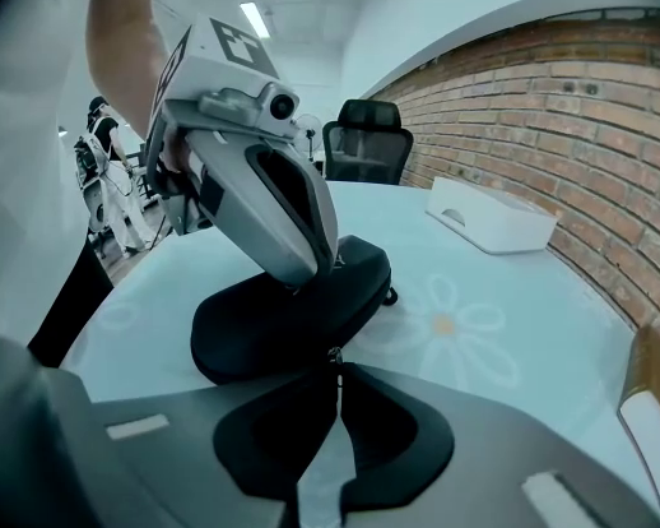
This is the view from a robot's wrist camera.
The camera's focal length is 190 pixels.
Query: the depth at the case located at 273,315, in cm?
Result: It's 9.6 cm away.
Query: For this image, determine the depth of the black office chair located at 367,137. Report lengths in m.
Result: I'd estimate 0.961 m.
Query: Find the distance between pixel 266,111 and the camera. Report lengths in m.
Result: I'd estimate 0.096 m.
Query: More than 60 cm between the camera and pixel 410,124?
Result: Yep.
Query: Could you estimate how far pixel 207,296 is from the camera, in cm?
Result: It's 17.3 cm away.
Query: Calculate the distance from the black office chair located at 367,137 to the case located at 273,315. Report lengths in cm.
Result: That's roughly 116.0 cm.
